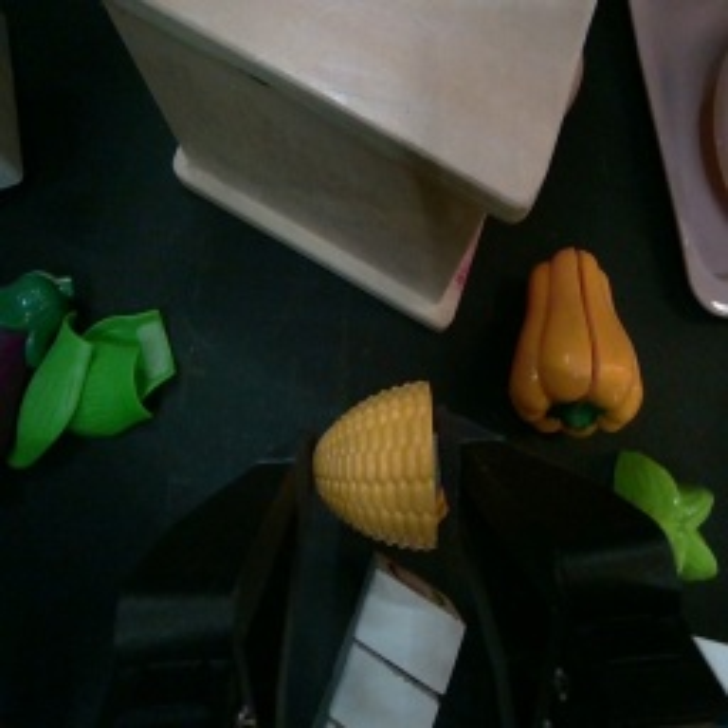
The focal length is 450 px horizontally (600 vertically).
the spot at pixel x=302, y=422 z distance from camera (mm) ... 212
